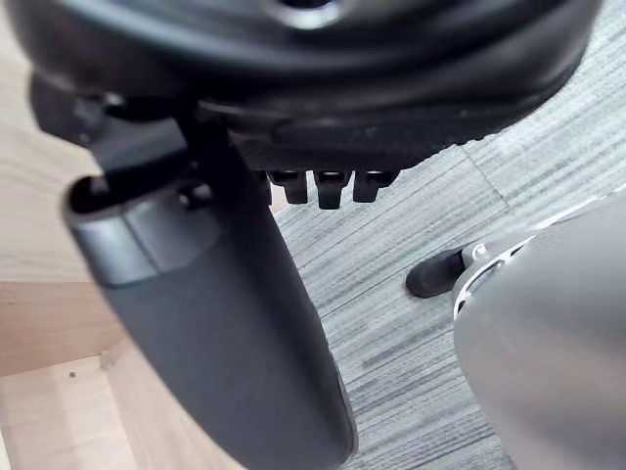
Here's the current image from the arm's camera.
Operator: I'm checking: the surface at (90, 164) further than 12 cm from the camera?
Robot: Yes
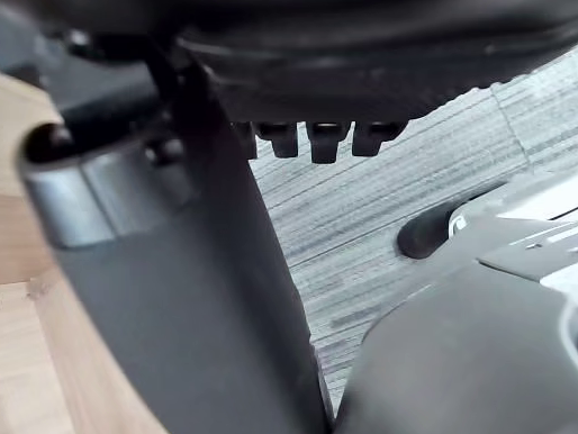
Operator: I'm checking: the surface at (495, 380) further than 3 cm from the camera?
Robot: Yes
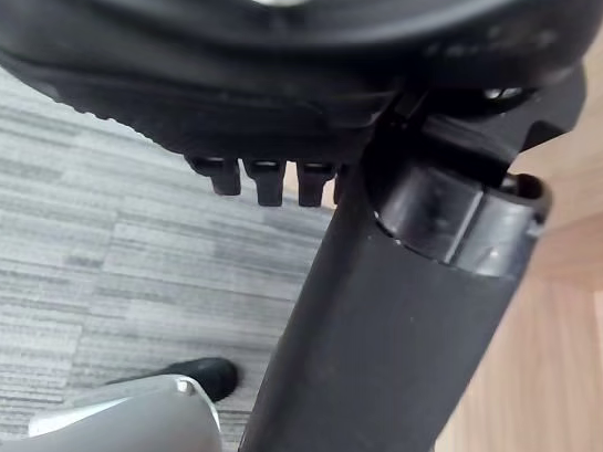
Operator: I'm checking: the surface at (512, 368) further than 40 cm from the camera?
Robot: Yes
